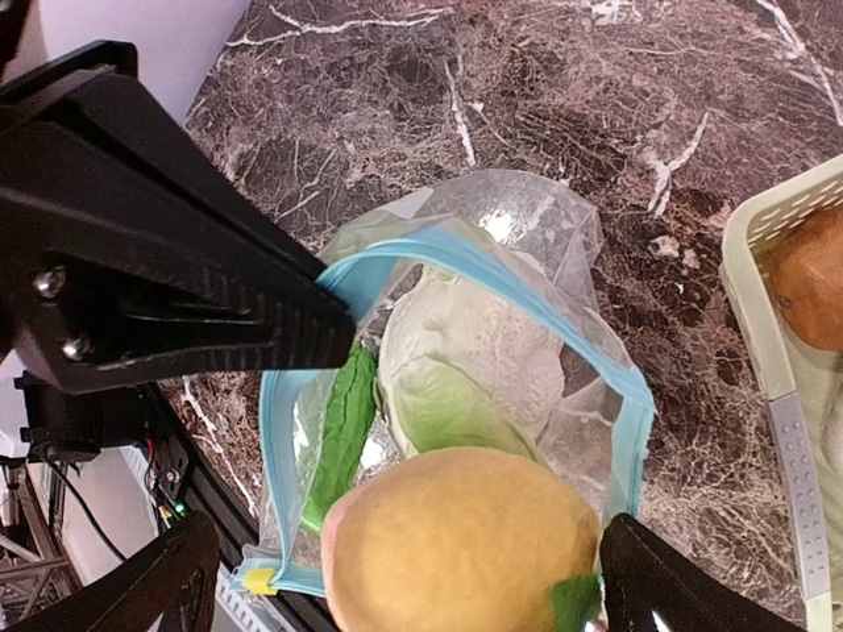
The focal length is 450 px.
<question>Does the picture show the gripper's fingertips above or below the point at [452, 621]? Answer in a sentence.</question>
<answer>The gripper's fingertips appear above the point at [452, 621] in the picture.</answer>
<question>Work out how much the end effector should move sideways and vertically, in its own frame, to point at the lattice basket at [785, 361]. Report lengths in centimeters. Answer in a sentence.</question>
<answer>You'd move 12.2 cm right and 2.6 cm up.</answer>
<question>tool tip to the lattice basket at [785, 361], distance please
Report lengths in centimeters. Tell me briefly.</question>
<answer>12.9 cm, roughly.</answer>
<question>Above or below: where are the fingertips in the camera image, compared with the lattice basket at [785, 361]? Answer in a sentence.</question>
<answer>The fingertips appear below the lattice basket at [785, 361] in the camera image.</answer>
